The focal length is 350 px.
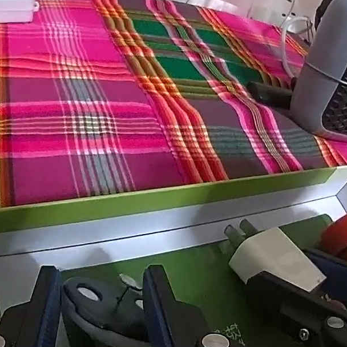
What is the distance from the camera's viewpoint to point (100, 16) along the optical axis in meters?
0.325

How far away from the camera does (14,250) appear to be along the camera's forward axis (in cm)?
13.3

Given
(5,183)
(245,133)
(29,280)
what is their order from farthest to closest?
1. (245,133)
2. (5,183)
3. (29,280)

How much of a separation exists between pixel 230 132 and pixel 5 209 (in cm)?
17.5

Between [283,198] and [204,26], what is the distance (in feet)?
0.889

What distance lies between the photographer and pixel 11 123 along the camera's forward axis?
0.608ft

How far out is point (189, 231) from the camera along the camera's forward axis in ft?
0.579

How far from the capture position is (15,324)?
0.256 ft

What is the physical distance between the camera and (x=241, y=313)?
0.157 m

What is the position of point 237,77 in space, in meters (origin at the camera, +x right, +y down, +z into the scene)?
(0.062, -0.089, 0.321)

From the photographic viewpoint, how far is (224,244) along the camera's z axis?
0.181 metres

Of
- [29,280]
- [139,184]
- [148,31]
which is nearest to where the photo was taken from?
[29,280]

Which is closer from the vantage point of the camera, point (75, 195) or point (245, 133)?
point (75, 195)

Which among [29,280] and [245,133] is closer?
[29,280]

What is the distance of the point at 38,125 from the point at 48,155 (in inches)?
0.94

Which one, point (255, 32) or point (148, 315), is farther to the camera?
point (255, 32)

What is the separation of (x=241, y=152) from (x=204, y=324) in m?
0.168

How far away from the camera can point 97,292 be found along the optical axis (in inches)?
4.59

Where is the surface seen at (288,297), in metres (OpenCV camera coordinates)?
(0.049, 0.049, 0.133)

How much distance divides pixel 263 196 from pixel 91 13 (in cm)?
25.7

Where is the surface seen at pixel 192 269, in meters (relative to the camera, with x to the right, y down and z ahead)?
(0.010, 0.045, 0.164)

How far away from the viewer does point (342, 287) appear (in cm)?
15.5

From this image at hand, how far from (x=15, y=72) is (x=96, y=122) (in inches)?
2.92
